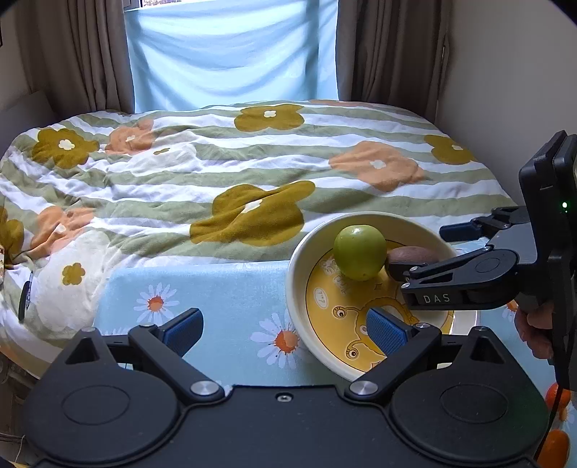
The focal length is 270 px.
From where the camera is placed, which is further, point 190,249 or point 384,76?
point 384,76

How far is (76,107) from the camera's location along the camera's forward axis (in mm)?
1004

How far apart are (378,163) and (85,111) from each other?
58.12 inches

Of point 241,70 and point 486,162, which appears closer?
point 486,162

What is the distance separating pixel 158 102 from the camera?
4.225ft

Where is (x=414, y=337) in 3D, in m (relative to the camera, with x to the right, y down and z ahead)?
(0.048, 0.038, 0.088)

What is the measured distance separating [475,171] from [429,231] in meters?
0.688

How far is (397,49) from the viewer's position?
1053 mm

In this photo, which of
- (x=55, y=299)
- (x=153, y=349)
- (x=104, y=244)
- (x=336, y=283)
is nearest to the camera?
(x=153, y=349)

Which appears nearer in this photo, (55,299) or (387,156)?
(55,299)

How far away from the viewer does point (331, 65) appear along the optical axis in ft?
4.161

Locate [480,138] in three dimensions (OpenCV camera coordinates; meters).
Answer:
(0.864, -0.446, 0.931)

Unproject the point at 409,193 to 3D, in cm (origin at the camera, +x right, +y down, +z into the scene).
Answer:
(33.2, -11.6, 68.4)

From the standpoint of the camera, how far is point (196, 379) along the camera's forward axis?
0.205 ft

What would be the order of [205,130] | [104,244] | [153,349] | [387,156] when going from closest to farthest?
[153,349], [104,244], [387,156], [205,130]

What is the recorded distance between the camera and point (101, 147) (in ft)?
2.947

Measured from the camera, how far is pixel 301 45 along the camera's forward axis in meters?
1.185

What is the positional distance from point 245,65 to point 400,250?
1.378 meters

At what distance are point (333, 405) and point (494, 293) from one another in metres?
0.134

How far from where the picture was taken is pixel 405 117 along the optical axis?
1.098 meters

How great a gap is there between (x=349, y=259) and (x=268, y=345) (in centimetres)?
11.2

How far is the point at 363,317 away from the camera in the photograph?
0.247 meters

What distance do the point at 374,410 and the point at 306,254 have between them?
0.226m
